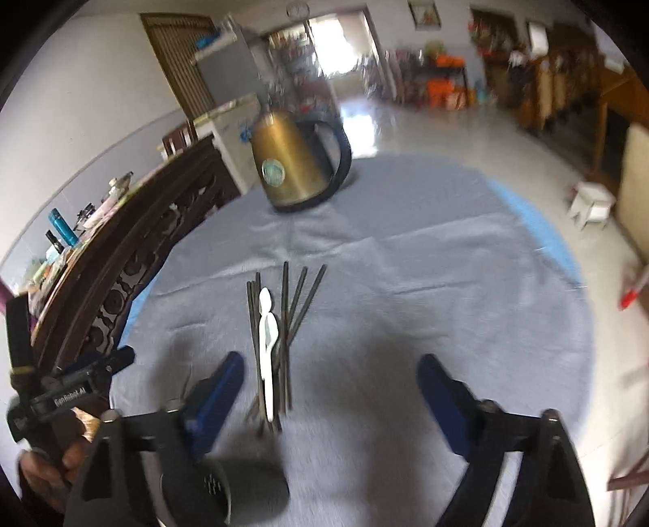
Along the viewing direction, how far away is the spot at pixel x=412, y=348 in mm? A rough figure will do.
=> 238 mm.
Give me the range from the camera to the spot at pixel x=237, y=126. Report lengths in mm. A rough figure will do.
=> 1550 mm.
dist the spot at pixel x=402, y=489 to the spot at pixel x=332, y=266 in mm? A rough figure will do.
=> 284 mm.
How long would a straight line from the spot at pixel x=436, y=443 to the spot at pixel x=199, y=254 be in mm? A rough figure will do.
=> 537 mm.
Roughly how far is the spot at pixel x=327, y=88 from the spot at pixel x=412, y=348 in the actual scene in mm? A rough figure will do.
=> 4378 mm.
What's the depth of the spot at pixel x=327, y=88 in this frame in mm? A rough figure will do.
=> 3124 mm.
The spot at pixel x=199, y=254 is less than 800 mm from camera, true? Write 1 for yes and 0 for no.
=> 1
